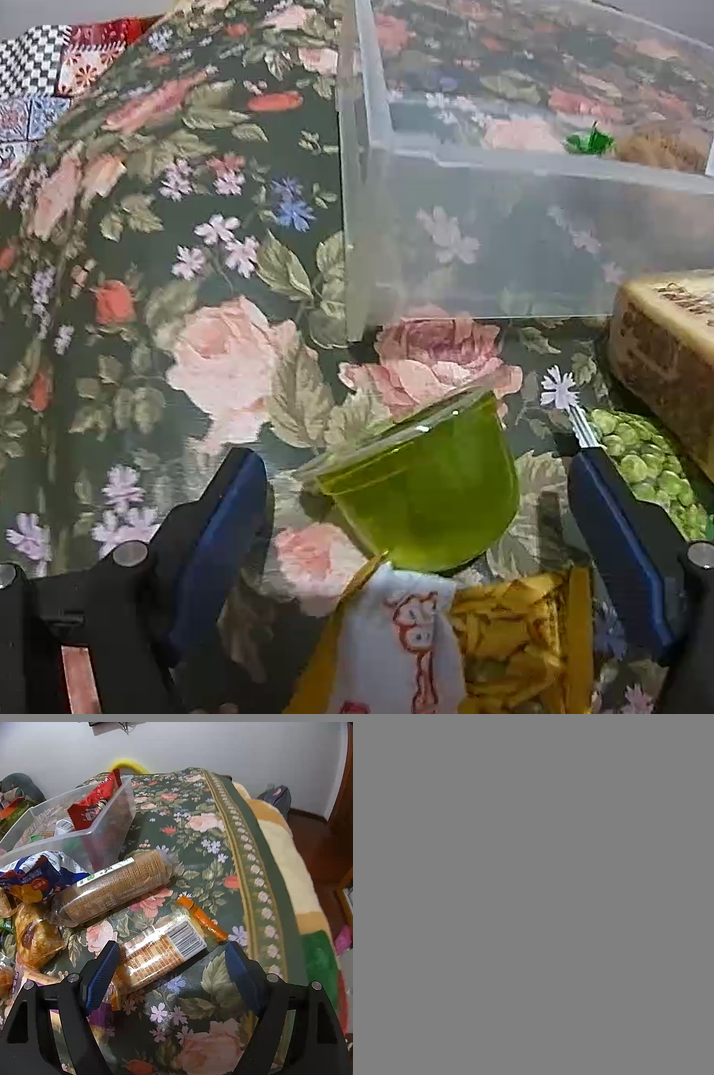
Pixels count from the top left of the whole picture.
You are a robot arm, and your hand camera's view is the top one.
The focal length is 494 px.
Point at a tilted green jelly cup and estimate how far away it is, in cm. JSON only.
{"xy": [427, 490], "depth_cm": 10.7}
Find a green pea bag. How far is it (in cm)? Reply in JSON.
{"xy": [653, 474], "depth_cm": 11.9}
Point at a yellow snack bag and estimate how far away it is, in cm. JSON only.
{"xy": [499, 683], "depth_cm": 8.9}
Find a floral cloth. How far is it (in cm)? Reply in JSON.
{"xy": [139, 305], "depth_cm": 14.5}
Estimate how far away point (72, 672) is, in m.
0.09
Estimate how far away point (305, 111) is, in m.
0.22
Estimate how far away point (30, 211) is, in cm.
21.5
